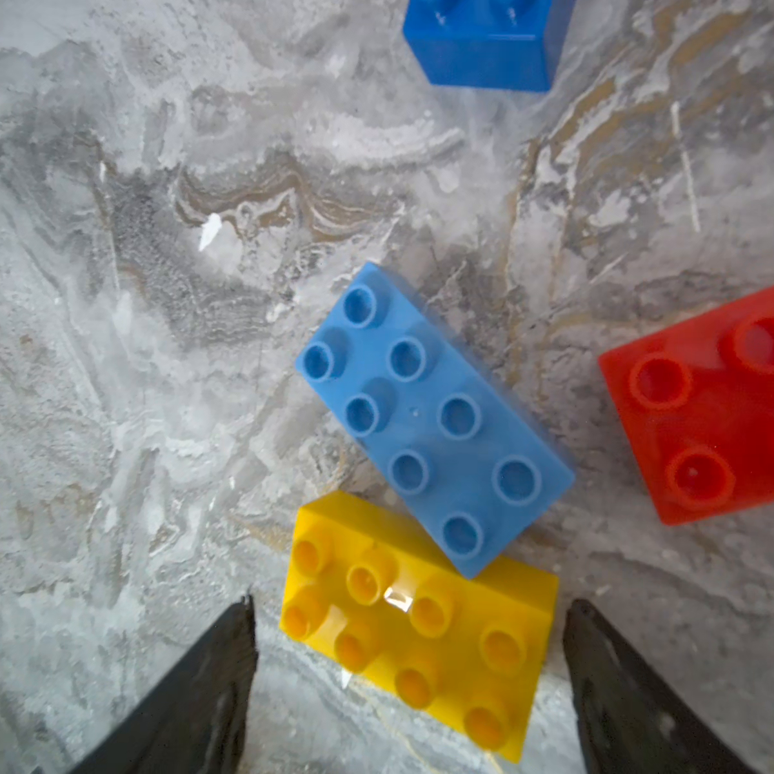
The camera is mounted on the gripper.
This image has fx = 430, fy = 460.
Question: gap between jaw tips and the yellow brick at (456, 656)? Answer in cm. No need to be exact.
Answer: 1cm

